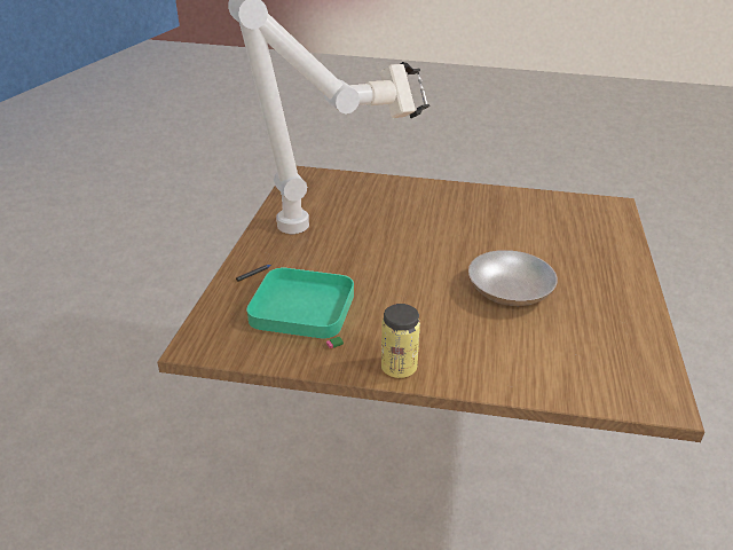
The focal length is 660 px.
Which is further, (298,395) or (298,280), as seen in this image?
(298,395)

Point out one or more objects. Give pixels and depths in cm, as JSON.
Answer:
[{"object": "tray", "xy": [301, 303], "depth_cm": 139.5}, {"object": "bowl", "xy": [512, 277], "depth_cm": 147.0}, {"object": "jar", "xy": [400, 340], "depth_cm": 115.6}]

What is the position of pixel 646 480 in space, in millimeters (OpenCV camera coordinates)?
(892, 656, 2067)

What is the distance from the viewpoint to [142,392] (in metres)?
2.401

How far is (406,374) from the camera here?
1.204 meters

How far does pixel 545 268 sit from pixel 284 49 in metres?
0.724

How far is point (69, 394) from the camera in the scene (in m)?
2.394

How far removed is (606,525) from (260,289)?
1294mm

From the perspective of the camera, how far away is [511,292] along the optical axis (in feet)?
4.674

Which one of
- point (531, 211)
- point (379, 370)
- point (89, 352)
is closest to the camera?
point (379, 370)

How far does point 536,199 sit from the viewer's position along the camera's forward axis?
1.781 m

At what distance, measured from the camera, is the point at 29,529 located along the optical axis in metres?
1.953

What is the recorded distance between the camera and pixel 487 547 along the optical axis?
188.5 cm

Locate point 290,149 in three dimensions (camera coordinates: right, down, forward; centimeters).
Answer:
(-17.3, -28.5, 152.0)

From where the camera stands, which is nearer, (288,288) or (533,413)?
(533,413)

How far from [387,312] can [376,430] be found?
1.175 m

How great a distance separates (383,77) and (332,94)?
17.6 cm

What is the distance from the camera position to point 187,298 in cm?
285.6
